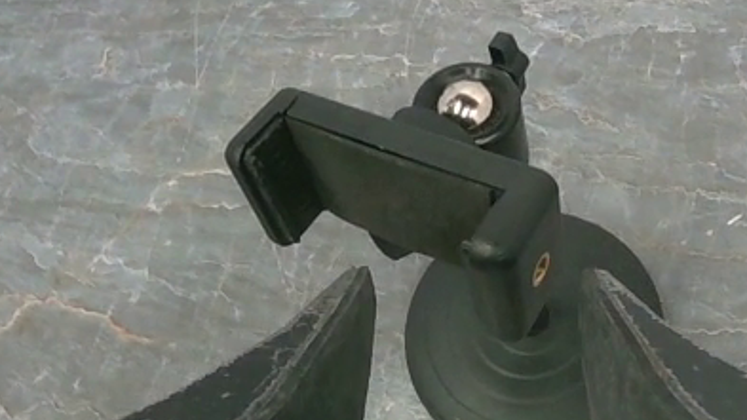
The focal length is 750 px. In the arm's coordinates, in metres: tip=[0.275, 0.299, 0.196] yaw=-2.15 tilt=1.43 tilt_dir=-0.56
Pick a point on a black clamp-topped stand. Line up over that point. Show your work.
Black clamp-topped stand: pixel (438, 181)
Going straight down, the gripper lands at: (477, 287)
Gap right in the picture ≈ -0.007 m
Gap up in the picture ≈ 0.019 m
Picture right, in the arm's axes = (cos(yaw), sin(yaw)) = (cos(-2.15), sin(-2.15)) = (-0.547, -0.837)
Picture up, in the arm's axes = (-sin(yaw), cos(yaw)) = (0.837, -0.547)
Move = gap right × picture right + gap up × picture up = -0.007 × (-0.547, -0.837) + 0.019 × (0.837, -0.547) = (0.020, -0.005) m
Goal = tip + move = (0.275, 0.299) + (0.020, -0.005) = (0.295, 0.294) m
Distance to move = √(0.020² + (-0.005)²) = 0.021 m
Already lined up (within 0.02 m)? 0.021 ≥ 0.02, so no
